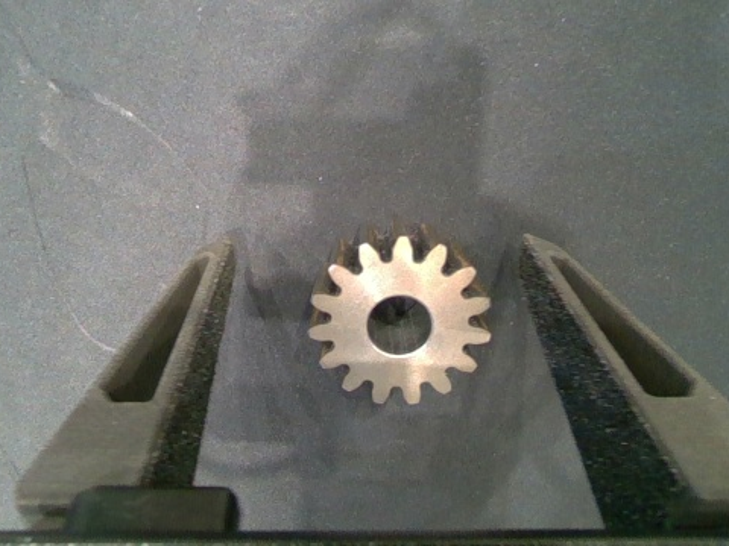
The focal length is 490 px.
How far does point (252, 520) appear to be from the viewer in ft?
0.533

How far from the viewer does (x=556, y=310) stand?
103 mm

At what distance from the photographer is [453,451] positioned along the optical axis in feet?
0.503

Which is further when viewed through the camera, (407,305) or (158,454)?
(407,305)

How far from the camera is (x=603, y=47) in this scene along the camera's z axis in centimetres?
11.8

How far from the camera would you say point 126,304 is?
13.9 centimetres

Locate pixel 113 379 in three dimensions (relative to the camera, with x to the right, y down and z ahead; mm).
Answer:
(-42, 18, 79)

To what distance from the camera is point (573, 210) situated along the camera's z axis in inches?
5.11

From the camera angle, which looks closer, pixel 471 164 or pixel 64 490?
pixel 64 490

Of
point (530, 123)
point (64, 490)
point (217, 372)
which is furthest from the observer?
point (217, 372)

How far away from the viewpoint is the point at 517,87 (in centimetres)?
12.1

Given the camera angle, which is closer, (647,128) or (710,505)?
(710,505)

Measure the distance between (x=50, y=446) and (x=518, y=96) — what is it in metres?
0.119

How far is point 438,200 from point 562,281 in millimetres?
39

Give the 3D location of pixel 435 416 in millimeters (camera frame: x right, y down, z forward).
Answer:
(21, 43, 149)

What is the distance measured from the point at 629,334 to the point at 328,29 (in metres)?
0.093

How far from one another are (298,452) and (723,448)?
0.113m

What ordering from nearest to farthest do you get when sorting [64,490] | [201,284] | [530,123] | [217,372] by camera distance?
[64,490], [201,284], [530,123], [217,372]

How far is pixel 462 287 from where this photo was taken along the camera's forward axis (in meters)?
0.105

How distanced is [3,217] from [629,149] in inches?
6.56

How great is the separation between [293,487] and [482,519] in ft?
0.203

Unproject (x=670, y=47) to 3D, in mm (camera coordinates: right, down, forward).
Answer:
(70, -52, 118)

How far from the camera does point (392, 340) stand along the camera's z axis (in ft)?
0.377
